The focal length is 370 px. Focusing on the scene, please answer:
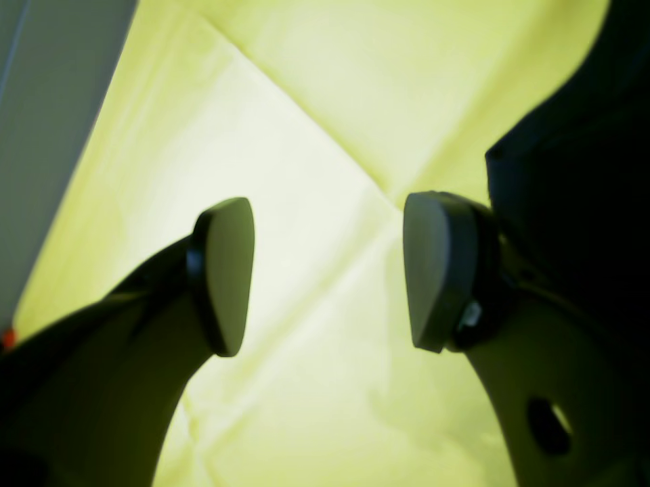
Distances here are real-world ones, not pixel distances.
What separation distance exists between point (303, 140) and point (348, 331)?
12.7 centimetres

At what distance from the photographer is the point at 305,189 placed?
243 millimetres

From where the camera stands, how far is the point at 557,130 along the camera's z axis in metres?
0.142

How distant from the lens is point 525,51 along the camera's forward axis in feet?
0.495

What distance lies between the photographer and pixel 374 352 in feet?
0.644

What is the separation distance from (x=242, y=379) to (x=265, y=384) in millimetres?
28

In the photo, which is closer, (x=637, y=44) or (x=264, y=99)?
(x=637, y=44)

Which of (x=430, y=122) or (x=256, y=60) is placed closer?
(x=430, y=122)

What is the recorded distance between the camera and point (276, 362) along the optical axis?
249 mm

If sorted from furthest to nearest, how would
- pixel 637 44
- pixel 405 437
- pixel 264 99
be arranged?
1. pixel 264 99
2. pixel 405 437
3. pixel 637 44

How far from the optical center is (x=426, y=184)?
18.0 centimetres

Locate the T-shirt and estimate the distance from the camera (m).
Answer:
(640, 135), 0.124 m

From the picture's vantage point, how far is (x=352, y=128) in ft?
0.711

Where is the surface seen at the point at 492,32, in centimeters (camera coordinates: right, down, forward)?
(7.4, -9.4, 16.1)

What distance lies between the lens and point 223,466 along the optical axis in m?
0.282

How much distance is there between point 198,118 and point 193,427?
10.95 inches

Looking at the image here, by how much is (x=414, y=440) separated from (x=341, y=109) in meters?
0.186

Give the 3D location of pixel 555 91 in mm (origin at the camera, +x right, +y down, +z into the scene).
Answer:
(92, -60, 143)
